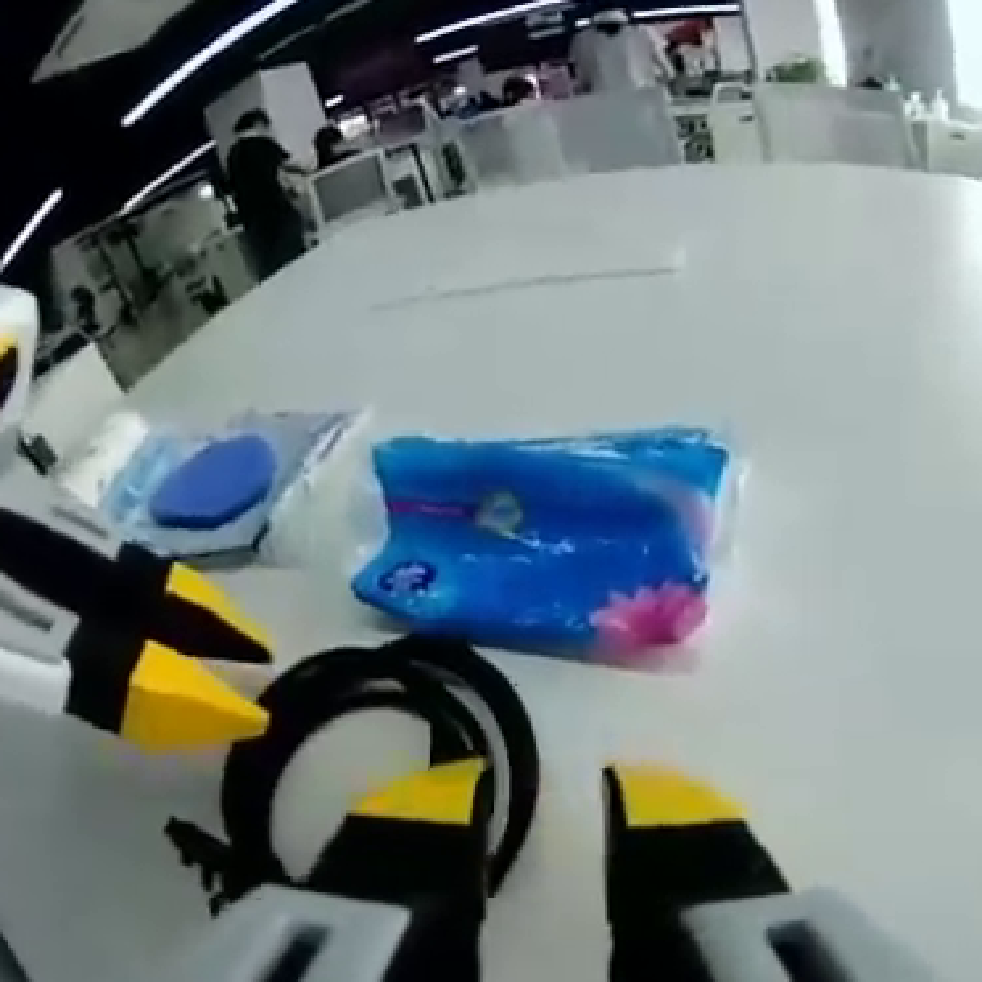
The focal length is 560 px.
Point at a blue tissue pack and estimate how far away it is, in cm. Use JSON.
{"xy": [571, 545], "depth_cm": 19.6}
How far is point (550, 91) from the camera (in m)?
2.437
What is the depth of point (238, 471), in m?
0.301
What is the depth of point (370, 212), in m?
2.522
